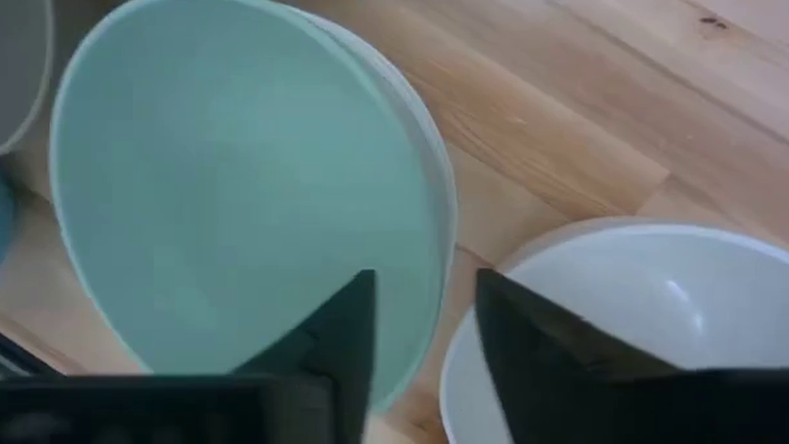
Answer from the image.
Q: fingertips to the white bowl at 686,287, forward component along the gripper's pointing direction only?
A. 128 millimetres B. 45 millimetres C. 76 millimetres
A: C
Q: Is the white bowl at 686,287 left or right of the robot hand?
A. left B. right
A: B
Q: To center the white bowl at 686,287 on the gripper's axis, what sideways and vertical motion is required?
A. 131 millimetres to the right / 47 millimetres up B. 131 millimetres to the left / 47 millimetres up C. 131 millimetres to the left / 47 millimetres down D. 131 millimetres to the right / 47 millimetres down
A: D
